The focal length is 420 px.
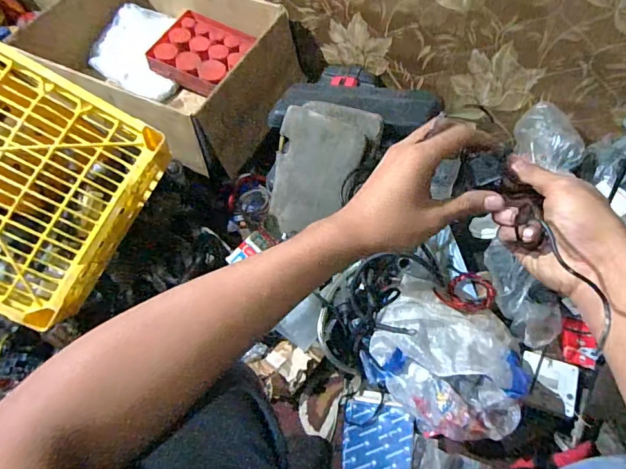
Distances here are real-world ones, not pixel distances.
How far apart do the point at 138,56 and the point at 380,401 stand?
854 mm

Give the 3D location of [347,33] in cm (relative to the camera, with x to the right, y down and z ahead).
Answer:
(7.1, -41.0, 86.0)

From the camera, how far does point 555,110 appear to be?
74.7 centimetres

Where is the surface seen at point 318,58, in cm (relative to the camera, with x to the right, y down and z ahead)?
(1.5, -38.3, 92.6)

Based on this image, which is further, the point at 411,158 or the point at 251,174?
the point at 251,174

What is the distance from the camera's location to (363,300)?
718mm

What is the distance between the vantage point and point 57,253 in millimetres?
651

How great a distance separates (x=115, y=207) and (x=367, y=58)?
22.62 inches

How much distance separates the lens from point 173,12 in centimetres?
100.6

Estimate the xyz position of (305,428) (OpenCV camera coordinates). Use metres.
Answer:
(-0.011, 0.327, 0.716)

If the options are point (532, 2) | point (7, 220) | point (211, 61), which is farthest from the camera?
point (211, 61)

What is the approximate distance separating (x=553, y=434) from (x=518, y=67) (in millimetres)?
622

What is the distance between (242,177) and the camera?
0.909 metres

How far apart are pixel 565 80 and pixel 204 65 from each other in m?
0.696

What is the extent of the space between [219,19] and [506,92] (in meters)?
0.637

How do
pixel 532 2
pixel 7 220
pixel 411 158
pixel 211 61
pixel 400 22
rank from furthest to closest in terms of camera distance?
pixel 211 61
pixel 400 22
pixel 532 2
pixel 7 220
pixel 411 158

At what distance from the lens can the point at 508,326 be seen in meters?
0.729

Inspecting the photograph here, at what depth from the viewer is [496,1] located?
0.680 m

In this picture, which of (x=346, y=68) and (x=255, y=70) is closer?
(x=255, y=70)

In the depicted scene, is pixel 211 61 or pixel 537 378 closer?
pixel 537 378

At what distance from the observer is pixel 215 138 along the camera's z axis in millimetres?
801

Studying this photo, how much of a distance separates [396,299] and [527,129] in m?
0.401

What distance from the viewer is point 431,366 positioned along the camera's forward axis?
0.618 m
